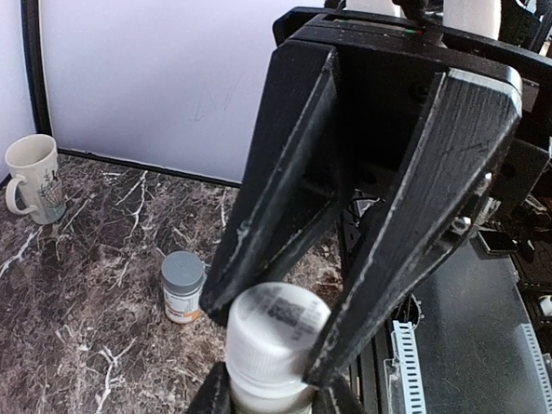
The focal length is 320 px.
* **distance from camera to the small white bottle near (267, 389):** 2.7 in
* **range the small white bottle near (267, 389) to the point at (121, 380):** 14.9 in
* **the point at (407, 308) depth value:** 20.7 in
